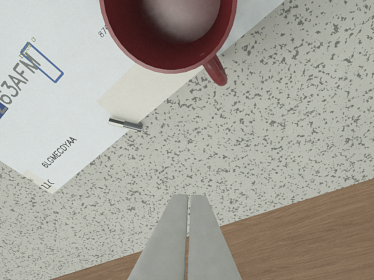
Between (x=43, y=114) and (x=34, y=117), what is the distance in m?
0.016

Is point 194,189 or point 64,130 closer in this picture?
point 64,130

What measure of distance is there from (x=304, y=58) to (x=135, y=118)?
221 mm

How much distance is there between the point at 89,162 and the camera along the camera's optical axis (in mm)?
365

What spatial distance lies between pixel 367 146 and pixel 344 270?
2334 mm

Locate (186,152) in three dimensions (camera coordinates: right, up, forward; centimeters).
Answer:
(0.0, -1.8, 35.0)

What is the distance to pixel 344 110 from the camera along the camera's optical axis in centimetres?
30.3

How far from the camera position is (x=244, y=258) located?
2.008 m

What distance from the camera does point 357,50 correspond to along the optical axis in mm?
264

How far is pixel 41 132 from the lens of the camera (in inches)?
13.34

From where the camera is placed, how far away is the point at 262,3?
0.242 metres

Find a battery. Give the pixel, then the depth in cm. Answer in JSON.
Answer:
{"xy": [125, 124], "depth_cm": 31.5}

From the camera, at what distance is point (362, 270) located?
2.034 meters

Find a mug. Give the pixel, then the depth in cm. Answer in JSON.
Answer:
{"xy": [172, 33], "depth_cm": 25.7}

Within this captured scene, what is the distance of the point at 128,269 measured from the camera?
2.190 meters

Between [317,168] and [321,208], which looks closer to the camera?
[317,168]

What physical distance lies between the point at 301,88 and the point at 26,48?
33.1 centimetres

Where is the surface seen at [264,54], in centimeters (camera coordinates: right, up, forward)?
(8.9, 9.9, 27.1)

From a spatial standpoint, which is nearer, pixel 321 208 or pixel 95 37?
pixel 95 37
